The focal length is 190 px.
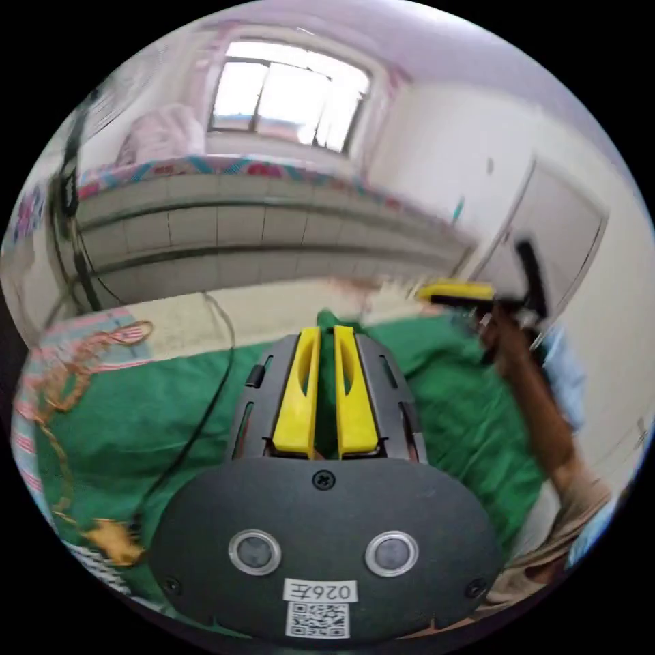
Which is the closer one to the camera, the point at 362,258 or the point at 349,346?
the point at 349,346

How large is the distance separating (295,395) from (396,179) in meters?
3.56

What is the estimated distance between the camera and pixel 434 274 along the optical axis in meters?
1.88

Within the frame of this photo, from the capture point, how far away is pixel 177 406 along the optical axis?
0.748 ft

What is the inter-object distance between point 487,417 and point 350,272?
116.1 centimetres

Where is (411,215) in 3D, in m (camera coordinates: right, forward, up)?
(0.563, 1.119, 0.821)

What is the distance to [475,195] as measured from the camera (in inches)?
60.91

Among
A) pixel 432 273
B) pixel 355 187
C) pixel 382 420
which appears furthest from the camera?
pixel 432 273

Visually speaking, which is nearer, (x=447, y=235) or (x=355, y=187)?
(x=355, y=187)

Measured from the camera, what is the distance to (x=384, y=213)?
1.02 metres

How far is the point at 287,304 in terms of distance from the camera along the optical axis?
499 millimetres

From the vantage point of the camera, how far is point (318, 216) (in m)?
0.88

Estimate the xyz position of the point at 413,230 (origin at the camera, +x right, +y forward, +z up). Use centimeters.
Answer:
(62.2, 124.0, 77.2)

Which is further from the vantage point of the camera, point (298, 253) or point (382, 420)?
point (298, 253)

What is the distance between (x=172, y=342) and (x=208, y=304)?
136 mm

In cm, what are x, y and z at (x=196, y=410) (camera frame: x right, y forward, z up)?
(-20.4, 23.7, -11.7)

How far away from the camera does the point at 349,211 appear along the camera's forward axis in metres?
0.93

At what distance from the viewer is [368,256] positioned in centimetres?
126.2

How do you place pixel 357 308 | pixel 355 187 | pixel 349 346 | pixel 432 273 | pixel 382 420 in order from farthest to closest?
pixel 432 273
pixel 355 187
pixel 357 308
pixel 349 346
pixel 382 420

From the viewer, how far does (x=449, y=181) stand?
174.3 centimetres

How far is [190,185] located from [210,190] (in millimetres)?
89

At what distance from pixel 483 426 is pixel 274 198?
3.692ft

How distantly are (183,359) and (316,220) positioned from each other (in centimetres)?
89.1
